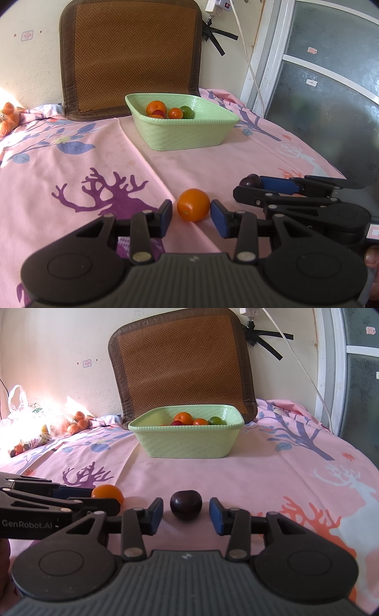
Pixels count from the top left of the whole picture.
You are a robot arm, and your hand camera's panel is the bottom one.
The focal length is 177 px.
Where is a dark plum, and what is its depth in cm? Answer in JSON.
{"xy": [186, 505], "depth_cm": 14.9}
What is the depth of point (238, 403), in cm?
46.9
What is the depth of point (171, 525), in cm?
15.4
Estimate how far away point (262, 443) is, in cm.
29.1
